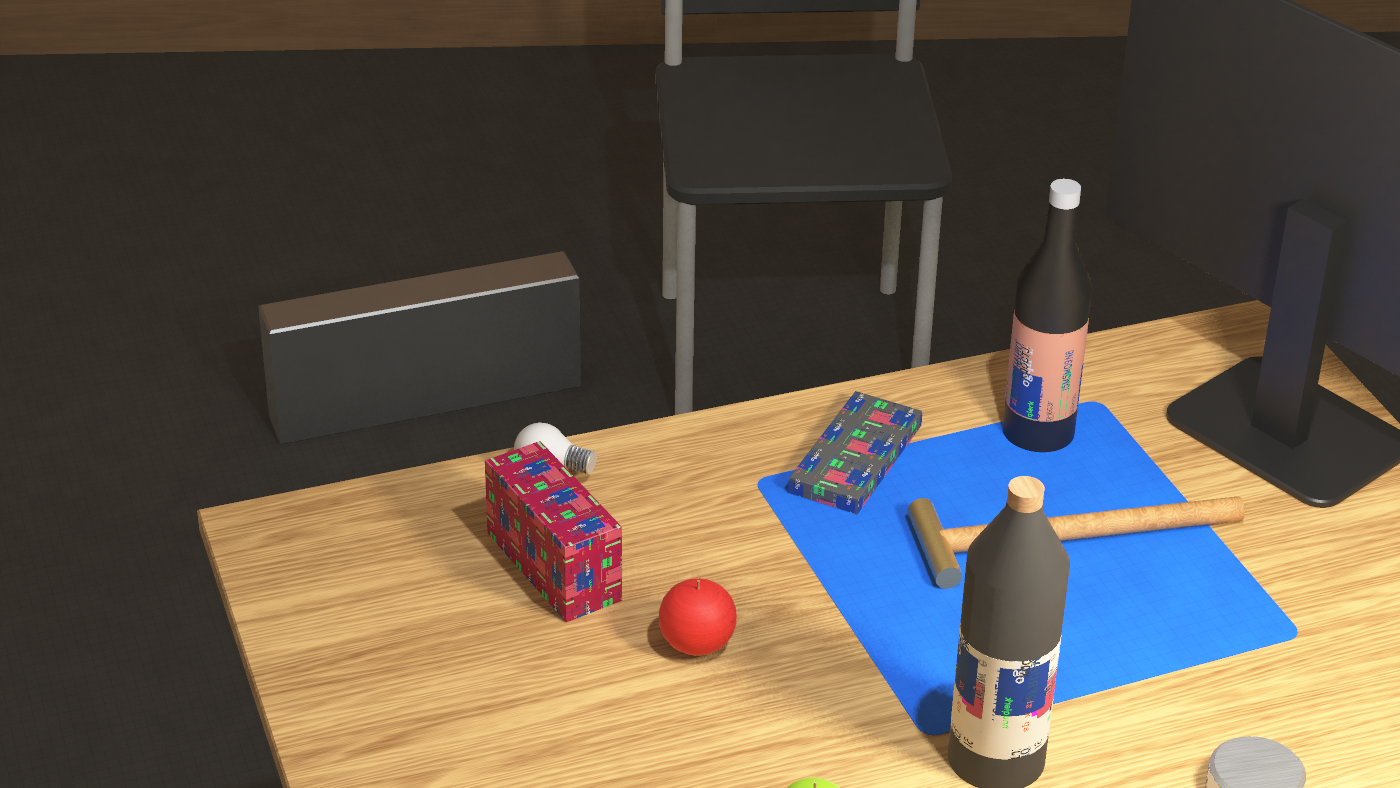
- Estimate the distance between the camera and the box at (554,531). No need to be exact.
- 2.5 meters
- the depth at the bottle at (1009,644)? No need to be exact.
- 2.3 meters
- Compared with the surface at (586,420), is the hammer at (1066,527) farther from the camera?
- no
- Give the depth of the surface at (679,553) relative to the camera. No need to be exact.
- 2.7 meters
